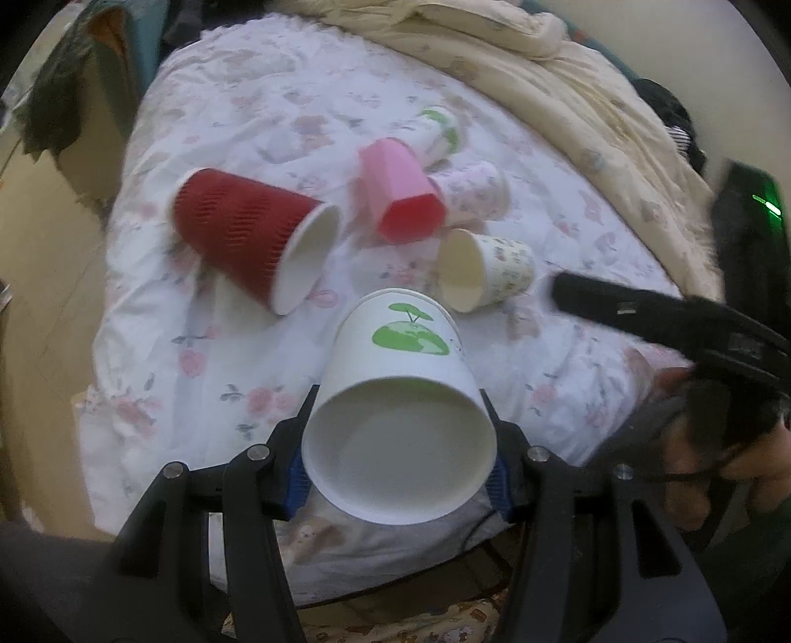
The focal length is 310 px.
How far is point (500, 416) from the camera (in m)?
0.24
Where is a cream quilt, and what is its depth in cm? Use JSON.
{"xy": [544, 89], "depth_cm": 40.7}
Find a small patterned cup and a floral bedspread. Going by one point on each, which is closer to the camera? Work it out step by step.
Small patterned cup: at (487, 270), depth ≈ 22.1 cm
Floral bedspread: at (238, 124), depth ≈ 27.1 cm
Comparison: 22.1 < 27.1
Closer to the camera: small patterned cup
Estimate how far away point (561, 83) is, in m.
0.47
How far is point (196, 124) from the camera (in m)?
0.24
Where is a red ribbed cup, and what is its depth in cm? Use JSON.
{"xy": [247, 238], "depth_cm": 16.7}
